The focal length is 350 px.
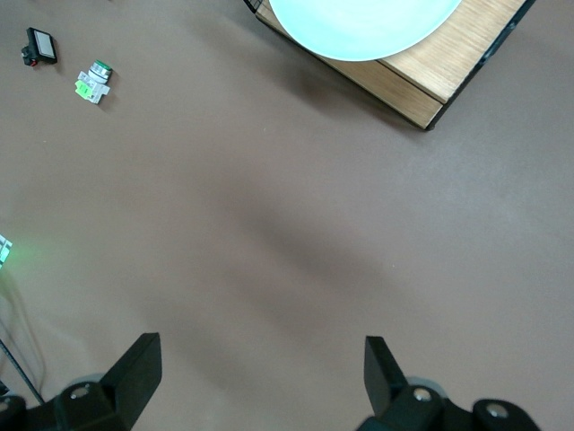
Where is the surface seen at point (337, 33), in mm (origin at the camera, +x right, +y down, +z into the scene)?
(45, -169, 319)

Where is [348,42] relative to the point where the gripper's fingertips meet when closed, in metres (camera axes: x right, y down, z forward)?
(0.065, -0.218, 0.151)

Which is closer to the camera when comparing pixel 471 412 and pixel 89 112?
pixel 471 412

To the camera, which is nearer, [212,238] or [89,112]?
[212,238]

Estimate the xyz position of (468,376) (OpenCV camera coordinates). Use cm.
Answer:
(24.4, 21.7, 46.7)

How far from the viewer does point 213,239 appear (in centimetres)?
55.6

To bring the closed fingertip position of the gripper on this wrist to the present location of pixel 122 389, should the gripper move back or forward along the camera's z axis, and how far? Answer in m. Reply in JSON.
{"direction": "back", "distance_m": 0.049}

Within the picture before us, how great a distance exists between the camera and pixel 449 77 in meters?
0.302

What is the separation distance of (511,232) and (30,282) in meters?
0.828

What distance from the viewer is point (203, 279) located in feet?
1.855

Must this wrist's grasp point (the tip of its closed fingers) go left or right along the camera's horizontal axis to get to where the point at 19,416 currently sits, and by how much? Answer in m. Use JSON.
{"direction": "left", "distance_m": 0.065}

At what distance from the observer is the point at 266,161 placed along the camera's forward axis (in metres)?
0.522

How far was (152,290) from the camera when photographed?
23.36 inches

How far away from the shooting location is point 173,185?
56.8cm

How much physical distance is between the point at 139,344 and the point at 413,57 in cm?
30.9

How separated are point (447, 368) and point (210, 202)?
0.421 metres

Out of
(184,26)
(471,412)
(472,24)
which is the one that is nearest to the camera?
(471,412)

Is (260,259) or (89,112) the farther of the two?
(89,112)

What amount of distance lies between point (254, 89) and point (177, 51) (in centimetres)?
14.8

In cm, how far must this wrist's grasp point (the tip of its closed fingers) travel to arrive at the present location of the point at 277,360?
41.1

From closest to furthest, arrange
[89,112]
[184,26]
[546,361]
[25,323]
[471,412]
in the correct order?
[471,412] → [546,361] → [184,26] → [89,112] → [25,323]

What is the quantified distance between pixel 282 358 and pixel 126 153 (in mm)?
427

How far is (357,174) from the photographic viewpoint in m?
0.488

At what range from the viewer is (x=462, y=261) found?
1.504ft

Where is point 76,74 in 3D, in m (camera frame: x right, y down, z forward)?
(-0.373, -0.249, 0.603)

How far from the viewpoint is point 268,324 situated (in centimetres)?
54.0

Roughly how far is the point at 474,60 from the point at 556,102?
0.674ft
